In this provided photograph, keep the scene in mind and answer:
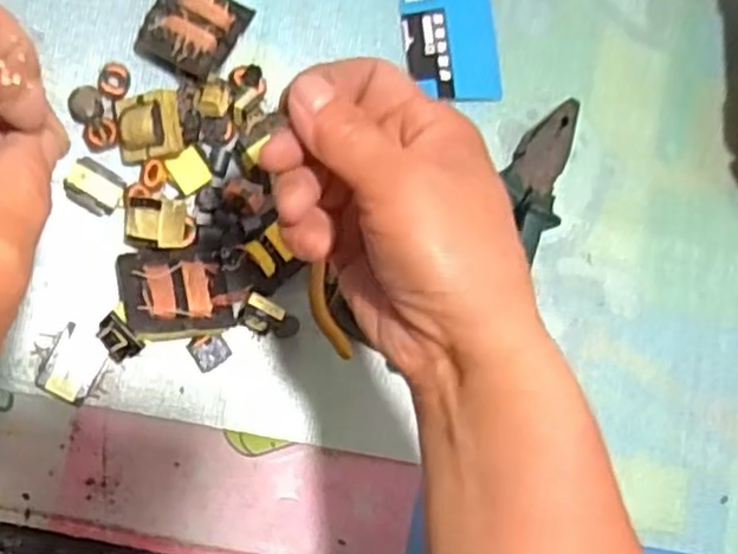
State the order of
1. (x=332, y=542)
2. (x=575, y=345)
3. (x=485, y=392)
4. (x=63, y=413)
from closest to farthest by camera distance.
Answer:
1. (x=485, y=392)
2. (x=63, y=413)
3. (x=332, y=542)
4. (x=575, y=345)

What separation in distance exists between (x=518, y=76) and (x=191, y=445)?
0.310 m

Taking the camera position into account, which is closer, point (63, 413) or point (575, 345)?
point (63, 413)

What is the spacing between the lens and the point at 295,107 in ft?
0.952

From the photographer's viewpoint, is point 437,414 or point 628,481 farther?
point 628,481

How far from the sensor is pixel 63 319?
41.3 cm

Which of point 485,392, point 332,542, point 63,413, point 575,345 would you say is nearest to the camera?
point 485,392

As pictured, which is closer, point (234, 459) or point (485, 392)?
point (485, 392)

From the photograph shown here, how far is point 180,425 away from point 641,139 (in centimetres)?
34.7

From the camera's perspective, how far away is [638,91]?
0.563 meters

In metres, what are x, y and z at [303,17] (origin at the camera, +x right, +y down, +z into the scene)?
(-0.043, -0.157, 0.492)

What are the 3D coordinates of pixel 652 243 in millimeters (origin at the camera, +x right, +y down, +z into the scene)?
(173, -19, 548)

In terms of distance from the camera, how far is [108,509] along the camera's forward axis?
0.415 meters

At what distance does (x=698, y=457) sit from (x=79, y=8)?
0.466 metres

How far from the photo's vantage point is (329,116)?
0.284 metres

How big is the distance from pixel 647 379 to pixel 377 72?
311 millimetres

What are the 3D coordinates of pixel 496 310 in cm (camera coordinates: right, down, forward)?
(3.9, 1.2, 27.2)

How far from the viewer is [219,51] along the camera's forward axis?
1.482 feet

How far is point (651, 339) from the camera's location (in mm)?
539

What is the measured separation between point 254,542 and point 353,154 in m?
0.259

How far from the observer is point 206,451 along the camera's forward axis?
1.433 ft

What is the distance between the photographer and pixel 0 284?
0.179 metres

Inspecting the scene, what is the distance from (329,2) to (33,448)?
0.318 metres
